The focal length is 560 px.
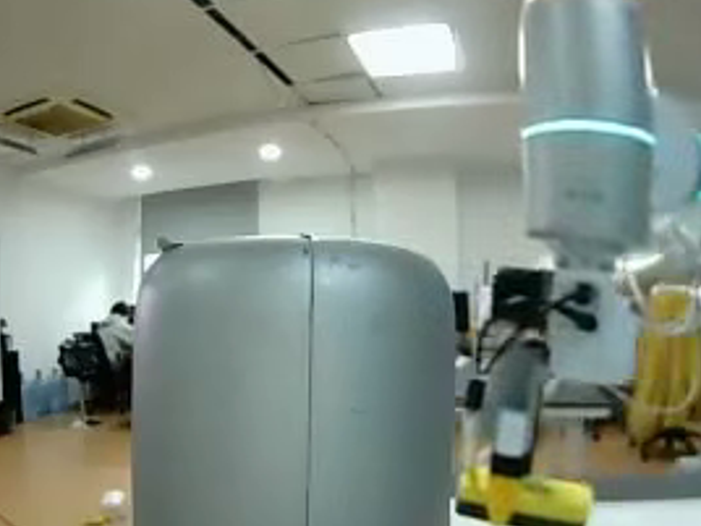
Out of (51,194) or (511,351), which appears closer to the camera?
(511,351)

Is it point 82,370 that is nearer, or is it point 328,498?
point 328,498

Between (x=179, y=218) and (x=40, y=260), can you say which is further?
(x=179, y=218)

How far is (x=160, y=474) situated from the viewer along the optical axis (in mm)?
72

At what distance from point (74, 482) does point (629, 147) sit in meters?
3.394

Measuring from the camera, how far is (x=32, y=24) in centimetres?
246.4

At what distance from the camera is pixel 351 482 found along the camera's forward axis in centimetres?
7.1

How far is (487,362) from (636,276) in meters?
1.295

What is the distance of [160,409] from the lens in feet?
0.245

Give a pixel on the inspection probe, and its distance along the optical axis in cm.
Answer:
[296, 454], 7.0 cm

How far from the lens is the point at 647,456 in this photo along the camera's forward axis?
3.282 metres

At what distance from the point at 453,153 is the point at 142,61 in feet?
9.357

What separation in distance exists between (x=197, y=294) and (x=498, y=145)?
496.4cm

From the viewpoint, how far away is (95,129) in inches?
161.54

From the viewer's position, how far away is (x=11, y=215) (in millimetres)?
4483

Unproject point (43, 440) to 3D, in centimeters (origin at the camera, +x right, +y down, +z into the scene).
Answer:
(-240.6, 136.9, 370.7)

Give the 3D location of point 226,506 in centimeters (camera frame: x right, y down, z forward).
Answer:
(-1.7, 3.3, 6.9)

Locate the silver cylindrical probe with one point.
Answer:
[296, 399]

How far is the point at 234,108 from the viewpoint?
13.346 feet
